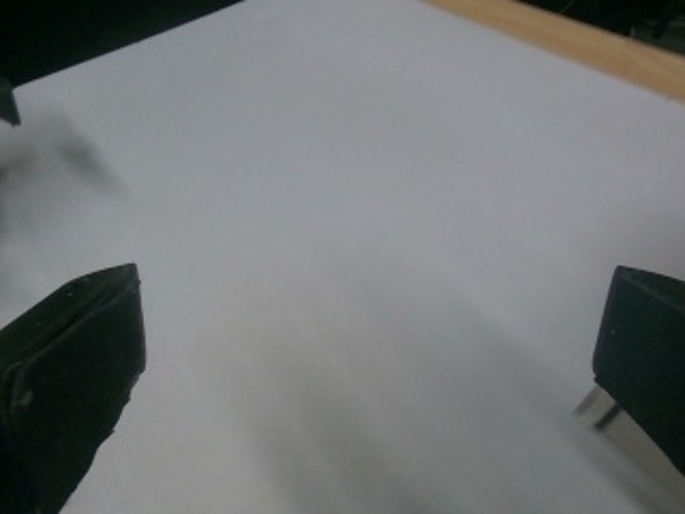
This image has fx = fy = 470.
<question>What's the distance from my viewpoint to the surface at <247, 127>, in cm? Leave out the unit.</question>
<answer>35.6</answer>
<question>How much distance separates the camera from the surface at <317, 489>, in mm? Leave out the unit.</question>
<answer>191</answer>
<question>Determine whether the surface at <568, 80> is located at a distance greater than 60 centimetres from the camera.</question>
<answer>no</answer>
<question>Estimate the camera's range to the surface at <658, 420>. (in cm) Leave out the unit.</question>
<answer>7.9</answer>
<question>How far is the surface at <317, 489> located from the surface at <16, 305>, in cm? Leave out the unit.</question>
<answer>20.5</answer>
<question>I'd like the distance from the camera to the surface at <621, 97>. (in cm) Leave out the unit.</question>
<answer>34.3</answer>
